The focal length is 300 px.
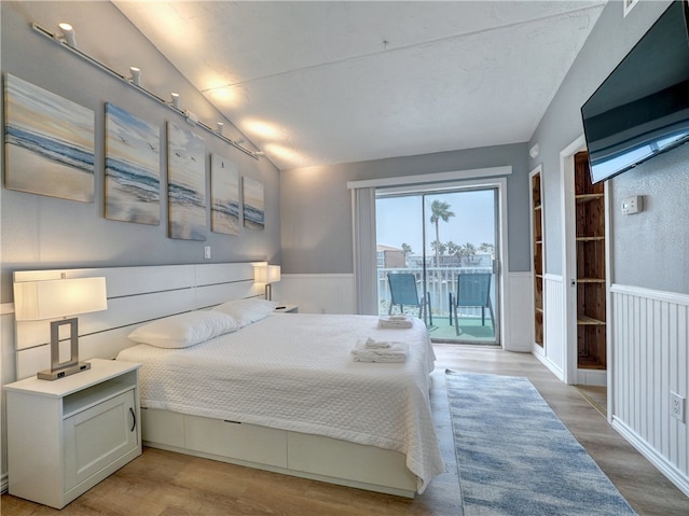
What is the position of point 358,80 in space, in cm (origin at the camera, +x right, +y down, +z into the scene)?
(13, -171, 289)

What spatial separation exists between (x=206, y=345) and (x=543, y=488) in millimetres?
2171

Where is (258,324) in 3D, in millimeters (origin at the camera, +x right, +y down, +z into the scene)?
(-801, 621, 2791)

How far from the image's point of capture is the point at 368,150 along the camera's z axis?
4.03 meters

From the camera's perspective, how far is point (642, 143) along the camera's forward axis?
1.63 m

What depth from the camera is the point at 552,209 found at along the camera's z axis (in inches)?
123

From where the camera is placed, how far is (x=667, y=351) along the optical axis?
5.35ft

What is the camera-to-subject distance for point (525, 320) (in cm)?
377

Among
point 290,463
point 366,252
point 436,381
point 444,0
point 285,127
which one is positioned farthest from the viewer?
point 366,252

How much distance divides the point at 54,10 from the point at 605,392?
16.3 ft

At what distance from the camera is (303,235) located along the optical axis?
4.54 m

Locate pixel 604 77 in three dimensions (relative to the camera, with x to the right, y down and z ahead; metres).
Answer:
(1.89, -1.31, 2.17)

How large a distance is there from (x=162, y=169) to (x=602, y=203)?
4.25 m

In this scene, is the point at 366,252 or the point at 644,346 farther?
the point at 366,252

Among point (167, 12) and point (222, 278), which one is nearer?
point (167, 12)

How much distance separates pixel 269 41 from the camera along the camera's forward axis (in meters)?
2.49

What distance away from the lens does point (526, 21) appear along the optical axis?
230cm

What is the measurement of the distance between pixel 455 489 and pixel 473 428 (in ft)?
2.13

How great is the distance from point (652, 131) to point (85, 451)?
11.1 ft

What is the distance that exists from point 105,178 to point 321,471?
2383 millimetres

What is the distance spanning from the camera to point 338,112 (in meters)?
3.35

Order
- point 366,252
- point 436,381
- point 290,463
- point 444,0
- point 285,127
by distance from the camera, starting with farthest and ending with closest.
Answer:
point 366,252 > point 285,127 > point 436,381 > point 444,0 > point 290,463

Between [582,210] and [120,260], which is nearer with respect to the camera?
[120,260]
